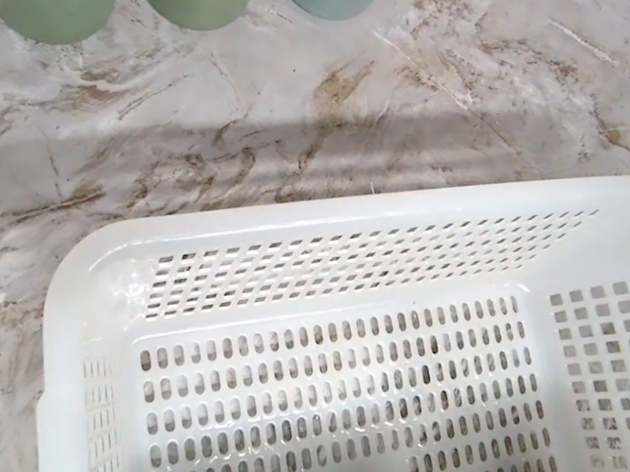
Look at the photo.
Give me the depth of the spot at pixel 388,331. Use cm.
39.9 centimeters
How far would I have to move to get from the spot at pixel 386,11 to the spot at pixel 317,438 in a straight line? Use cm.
28.4 centimeters
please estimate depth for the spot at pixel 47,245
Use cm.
33.1 centimeters
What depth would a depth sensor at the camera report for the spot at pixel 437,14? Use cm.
47.1 centimeters
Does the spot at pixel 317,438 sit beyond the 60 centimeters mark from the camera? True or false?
False
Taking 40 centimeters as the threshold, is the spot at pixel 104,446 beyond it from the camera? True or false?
False
